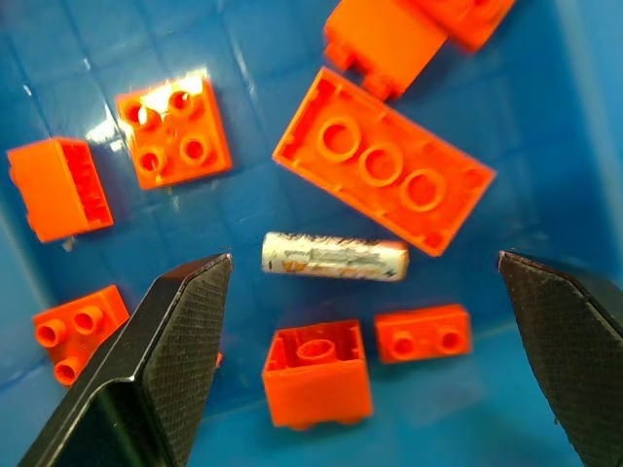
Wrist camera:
the battery distance to camera: 12.6 cm
depth reading for the spot at pixel column 128, row 212: 13.8 cm
